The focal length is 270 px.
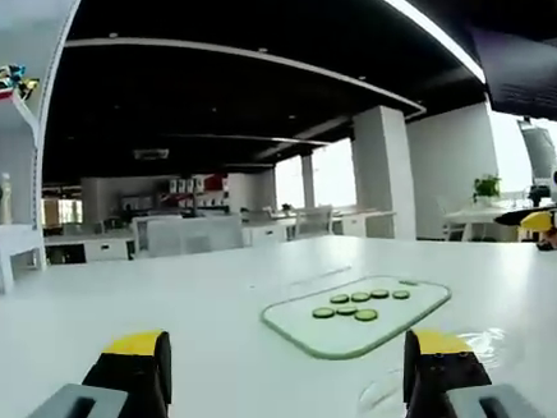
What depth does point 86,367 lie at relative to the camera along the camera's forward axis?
0.682 ft

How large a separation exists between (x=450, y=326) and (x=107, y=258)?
2.386m

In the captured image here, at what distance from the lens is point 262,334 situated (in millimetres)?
332

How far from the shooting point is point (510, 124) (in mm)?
3097

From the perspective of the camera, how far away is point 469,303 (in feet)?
1.034

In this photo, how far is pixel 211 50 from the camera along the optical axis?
7.990 ft

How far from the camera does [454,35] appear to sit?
6.713 ft

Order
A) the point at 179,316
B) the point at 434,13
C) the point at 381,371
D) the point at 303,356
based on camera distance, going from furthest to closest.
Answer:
the point at 434,13 > the point at 179,316 > the point at 303,356 > the point at 381,371

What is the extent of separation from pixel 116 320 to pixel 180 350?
0.164 m

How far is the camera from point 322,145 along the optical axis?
5672mm

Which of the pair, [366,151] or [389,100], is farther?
[366,151]

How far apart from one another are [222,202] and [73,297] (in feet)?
17.651

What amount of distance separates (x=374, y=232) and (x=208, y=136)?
359.6cm

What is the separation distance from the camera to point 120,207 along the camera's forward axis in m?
5.353

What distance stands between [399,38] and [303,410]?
139.28 inches

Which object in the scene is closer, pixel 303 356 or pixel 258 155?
pixel 303 356

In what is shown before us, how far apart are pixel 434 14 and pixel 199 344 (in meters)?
3.225

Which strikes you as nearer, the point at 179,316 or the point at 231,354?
the point at 231,354

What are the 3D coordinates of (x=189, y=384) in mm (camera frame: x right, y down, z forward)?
(-88, 172, 214)

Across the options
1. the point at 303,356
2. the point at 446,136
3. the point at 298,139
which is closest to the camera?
the point at 303,356

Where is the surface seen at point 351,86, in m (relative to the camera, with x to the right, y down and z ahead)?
(1.117, -1.871, 3.728)

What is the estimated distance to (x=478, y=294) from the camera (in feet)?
1.105

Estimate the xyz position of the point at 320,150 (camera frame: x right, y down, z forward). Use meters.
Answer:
(0.921, -1.304, 5.874)
